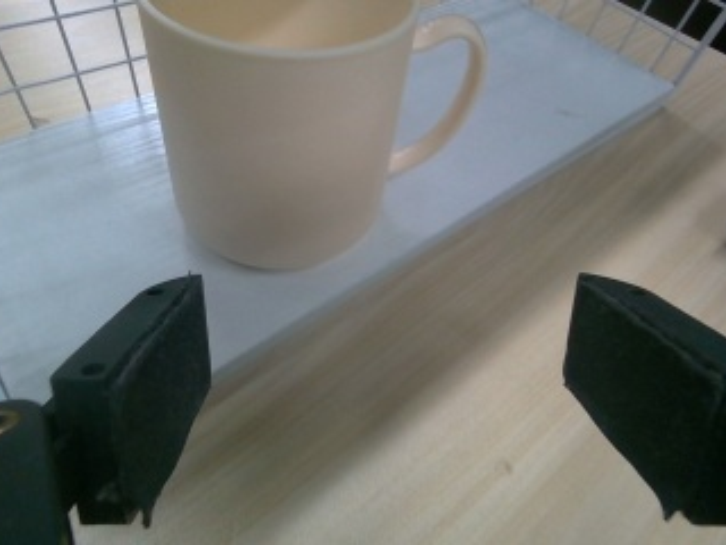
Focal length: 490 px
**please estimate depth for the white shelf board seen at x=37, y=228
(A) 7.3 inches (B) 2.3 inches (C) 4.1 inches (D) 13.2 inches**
A

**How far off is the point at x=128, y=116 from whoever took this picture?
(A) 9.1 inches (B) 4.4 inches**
A

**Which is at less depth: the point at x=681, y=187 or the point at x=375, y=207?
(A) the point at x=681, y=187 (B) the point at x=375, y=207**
B

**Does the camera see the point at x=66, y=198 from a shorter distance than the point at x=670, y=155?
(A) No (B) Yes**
B

